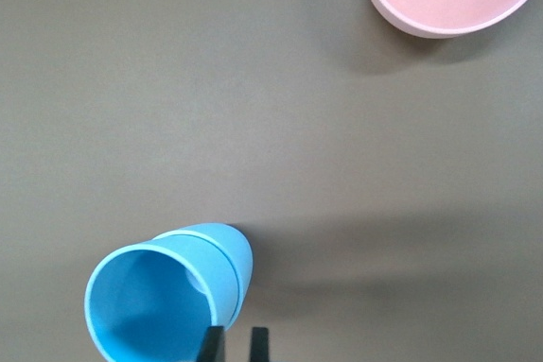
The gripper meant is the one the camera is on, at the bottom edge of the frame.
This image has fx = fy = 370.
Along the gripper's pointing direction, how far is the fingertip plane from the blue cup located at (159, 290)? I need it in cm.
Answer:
around 10.4 centimeters
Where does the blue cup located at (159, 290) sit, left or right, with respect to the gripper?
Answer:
left
